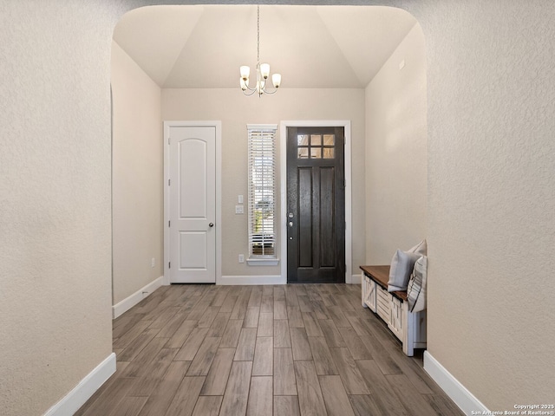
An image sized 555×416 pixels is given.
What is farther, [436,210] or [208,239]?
[208,239]

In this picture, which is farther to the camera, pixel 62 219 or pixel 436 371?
pixel 436 371

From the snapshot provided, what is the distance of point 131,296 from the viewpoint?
3824mm

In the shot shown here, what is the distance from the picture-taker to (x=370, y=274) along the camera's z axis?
3.43 metres

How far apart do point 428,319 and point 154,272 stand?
361cm

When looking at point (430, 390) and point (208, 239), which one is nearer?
point (430, 390)

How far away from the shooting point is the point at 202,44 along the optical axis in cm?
422

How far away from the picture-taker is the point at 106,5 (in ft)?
6.88

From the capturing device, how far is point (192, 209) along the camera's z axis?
4.86 m

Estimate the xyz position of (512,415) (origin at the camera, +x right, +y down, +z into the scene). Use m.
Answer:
(1.07, 0.95, 1.50)

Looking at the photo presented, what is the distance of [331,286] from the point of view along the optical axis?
15.5 feet

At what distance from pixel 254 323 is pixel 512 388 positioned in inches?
87.1

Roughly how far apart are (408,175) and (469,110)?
62.7 inches

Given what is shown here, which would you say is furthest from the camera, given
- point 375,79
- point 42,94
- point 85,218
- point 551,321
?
point 375,79

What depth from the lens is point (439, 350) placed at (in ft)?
7.03

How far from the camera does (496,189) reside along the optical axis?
1594 mm

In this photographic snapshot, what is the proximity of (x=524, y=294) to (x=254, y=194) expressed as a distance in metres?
3.77

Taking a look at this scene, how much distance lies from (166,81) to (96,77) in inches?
112

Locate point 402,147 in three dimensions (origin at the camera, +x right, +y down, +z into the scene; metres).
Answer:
(1.34, -0.64, 3.50)

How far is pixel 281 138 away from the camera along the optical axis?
4.84 metres

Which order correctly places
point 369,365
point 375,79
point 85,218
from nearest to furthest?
1. point 85,218
2. point 369,365
3. point 375,79

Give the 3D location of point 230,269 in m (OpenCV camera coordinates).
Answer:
(-0.70, 0.91, 4.89)

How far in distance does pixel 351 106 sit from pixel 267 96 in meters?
1.27
